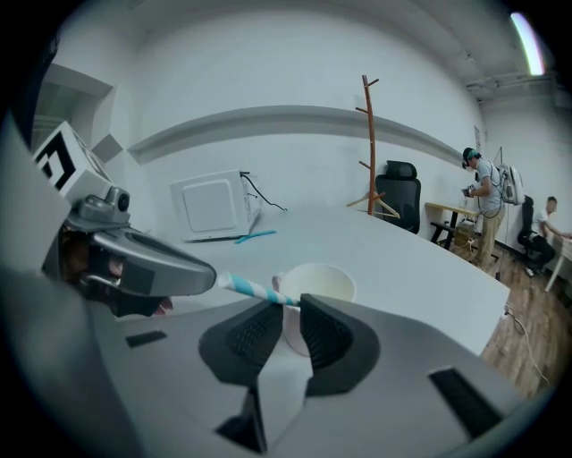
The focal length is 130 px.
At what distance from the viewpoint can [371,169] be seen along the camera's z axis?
780 millimetres

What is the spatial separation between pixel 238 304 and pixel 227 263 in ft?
1.01

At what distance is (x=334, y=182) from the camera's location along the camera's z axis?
1.04 m

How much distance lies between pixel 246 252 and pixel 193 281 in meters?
0.31

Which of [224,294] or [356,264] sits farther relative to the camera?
[356,264]

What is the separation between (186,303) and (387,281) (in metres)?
0.41

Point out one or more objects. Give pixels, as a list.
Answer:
- walls (268, 80)

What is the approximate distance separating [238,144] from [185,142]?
1.472 ft

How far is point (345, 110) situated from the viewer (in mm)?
753

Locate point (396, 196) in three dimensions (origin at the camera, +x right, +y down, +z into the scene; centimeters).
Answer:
(97.9, -29.0, 103.9)

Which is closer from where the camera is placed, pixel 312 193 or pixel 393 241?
pixel 393 241

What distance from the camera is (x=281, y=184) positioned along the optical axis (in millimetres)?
995

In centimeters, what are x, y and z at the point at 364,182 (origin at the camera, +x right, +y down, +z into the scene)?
(64.8, -40.0, 106.0)

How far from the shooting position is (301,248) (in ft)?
1.35

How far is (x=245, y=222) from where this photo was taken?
48.2 cm

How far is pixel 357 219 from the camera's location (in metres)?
0.65

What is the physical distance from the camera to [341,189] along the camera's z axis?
1.06 m

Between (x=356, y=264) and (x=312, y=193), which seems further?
(x=312, y=193)
